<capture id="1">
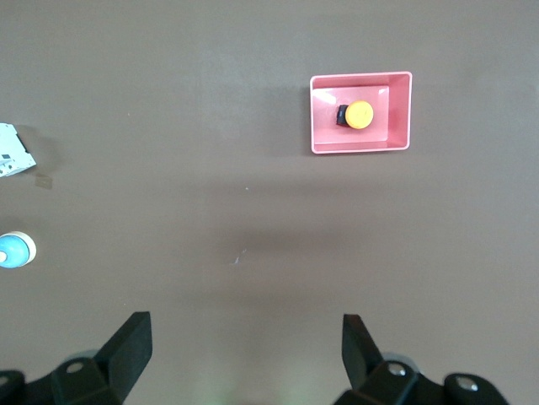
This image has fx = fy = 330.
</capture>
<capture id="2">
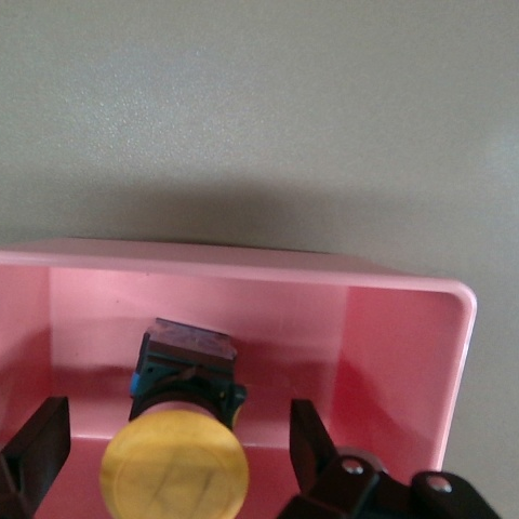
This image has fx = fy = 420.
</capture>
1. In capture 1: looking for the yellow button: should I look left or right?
right
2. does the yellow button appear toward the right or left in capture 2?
left
